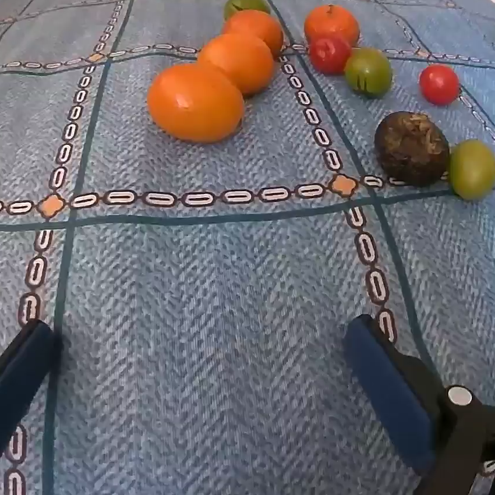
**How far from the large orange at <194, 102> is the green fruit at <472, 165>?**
About 0.131 m

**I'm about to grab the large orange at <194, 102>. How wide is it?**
About 0.043 m

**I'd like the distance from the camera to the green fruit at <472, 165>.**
About 0.127 m

